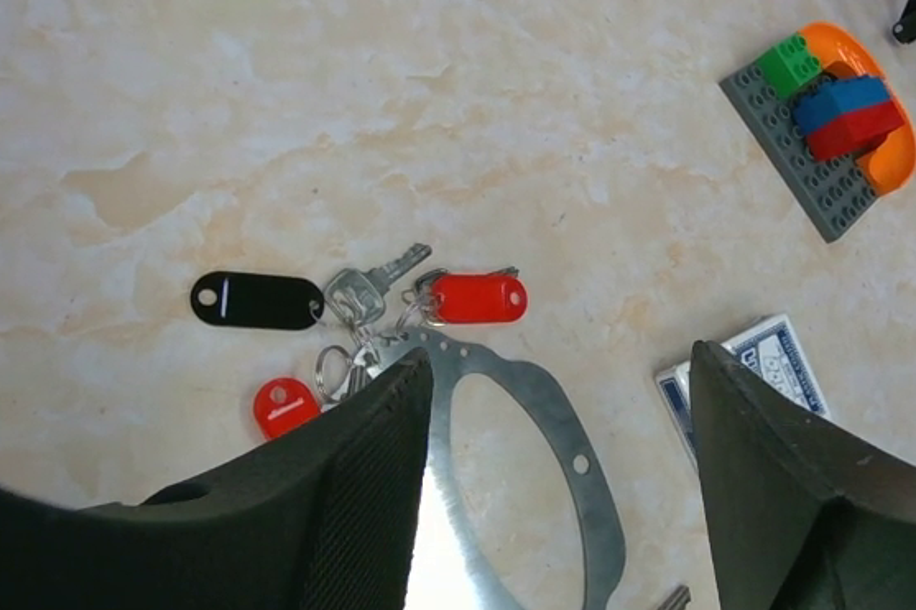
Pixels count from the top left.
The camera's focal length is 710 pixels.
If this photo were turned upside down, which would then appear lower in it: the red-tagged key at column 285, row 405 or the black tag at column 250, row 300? The black tag
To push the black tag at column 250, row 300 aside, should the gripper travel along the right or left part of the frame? Left
